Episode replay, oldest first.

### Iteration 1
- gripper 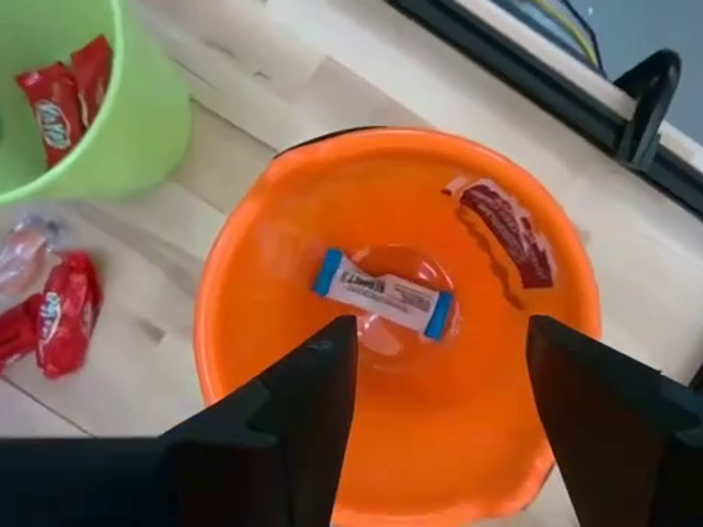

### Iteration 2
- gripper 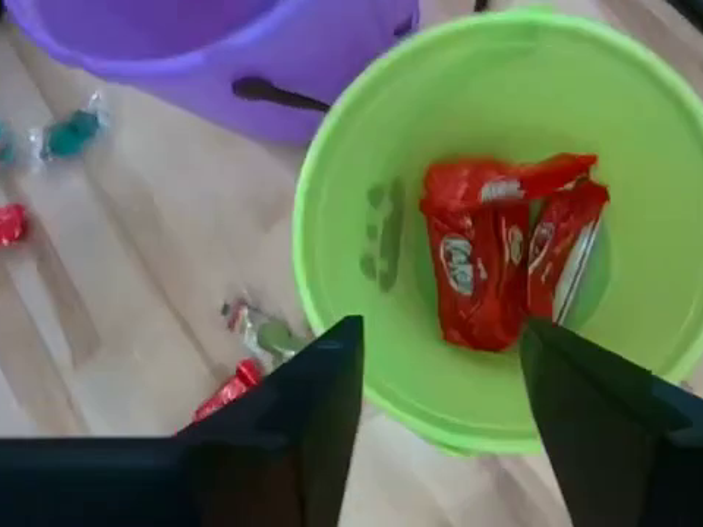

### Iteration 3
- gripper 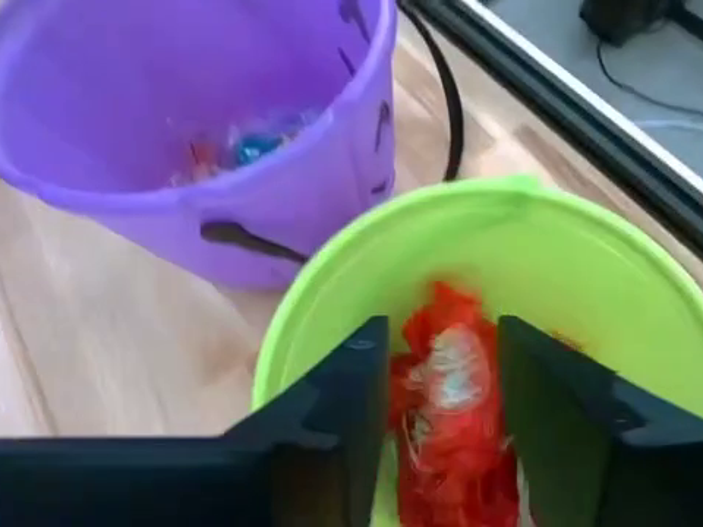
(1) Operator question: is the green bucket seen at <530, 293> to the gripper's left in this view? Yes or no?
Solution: No
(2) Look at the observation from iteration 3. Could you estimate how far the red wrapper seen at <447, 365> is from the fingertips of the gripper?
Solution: 0.088 m
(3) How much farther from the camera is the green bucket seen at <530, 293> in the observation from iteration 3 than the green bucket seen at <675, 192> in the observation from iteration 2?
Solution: 0.047 m
